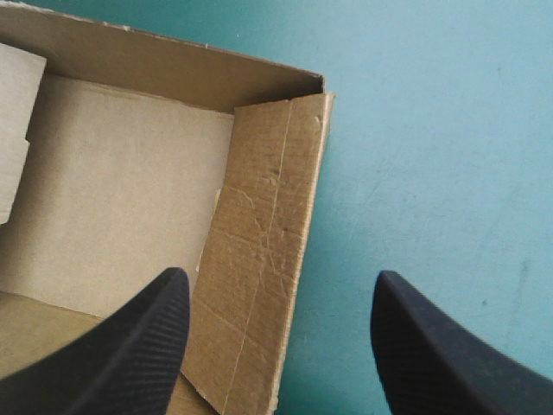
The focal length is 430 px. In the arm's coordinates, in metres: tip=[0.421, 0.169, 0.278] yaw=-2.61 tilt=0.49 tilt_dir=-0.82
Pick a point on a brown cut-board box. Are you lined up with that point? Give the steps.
Brown cut-board box: at (175, 150)
Where the gripper would land: (305, 263)
Offset right in the image ≈ -0.098 m
Offset up in the image ≈ 0.081 m
Image right, in the arm's axes = (cos(yaw), sin(yaw)) = (cos(-2.61), sin(-2.61)) = (-0.862, -0.507)
Image up, in the arm's axes = (-sin(yaw), cos(yaw)) = (0.507, -0.862)
Move = offset right · image right + offset up · image up = -0.098 · (-0.862, -0.507) + 0.081 · (0.507, -0.862) = (0.126, -0.020) m
Goal = tip + move = (0.421, 0.169) + (0.126, -0.020) = (0.547, 0.149) m
Length of the move = √(0.126² + (-0.020)²) = 0.128 m
Lined up (within 0.02 m)? 0.128 ≥ 0.02, so no
